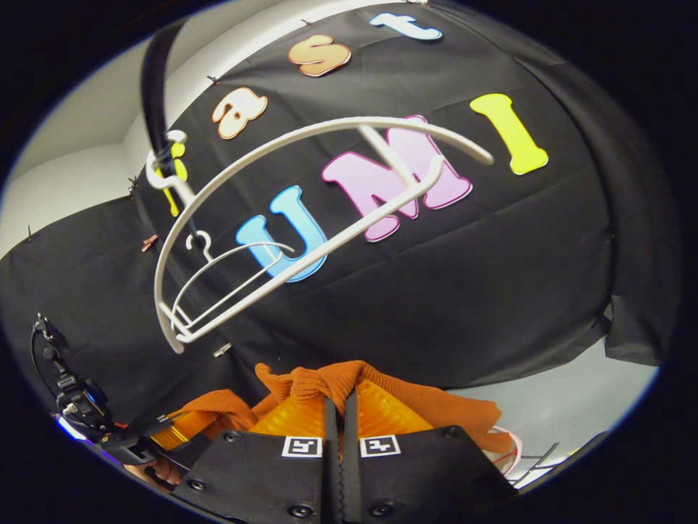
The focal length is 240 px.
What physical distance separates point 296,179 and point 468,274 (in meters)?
0.670

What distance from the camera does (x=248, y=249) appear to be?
809 millimetres

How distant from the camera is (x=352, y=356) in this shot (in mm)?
914

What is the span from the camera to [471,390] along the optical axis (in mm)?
1006

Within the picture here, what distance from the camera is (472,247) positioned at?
26.38 inches

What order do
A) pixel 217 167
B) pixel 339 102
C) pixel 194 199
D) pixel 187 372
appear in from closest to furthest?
pixel 194 199
pixel 339 102
pixel 217 167
pixel 187 372

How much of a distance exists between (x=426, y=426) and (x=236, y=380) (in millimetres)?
1232

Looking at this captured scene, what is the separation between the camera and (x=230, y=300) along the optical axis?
88.6 centimetres

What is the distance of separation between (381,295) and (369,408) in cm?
70.6

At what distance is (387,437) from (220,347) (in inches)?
44.01

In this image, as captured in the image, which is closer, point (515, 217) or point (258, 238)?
point (515, 217)

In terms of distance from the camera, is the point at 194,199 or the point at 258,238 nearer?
the point at 194,199

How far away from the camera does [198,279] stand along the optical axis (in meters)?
0.887

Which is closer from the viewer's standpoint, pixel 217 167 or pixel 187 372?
pixel 217 167

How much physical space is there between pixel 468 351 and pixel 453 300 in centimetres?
32.5

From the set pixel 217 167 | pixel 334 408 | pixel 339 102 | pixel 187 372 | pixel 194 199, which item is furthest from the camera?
pixel 187 372

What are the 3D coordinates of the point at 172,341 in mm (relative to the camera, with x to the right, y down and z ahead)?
(-212, 108, 206)

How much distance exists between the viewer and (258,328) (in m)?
0.918

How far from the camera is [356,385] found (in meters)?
0.118

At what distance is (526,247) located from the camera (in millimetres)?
625

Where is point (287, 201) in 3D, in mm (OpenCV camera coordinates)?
(-202, -230, 734)

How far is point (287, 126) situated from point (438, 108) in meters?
0.495

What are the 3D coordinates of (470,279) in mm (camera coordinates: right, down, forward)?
(410, 63, 711)
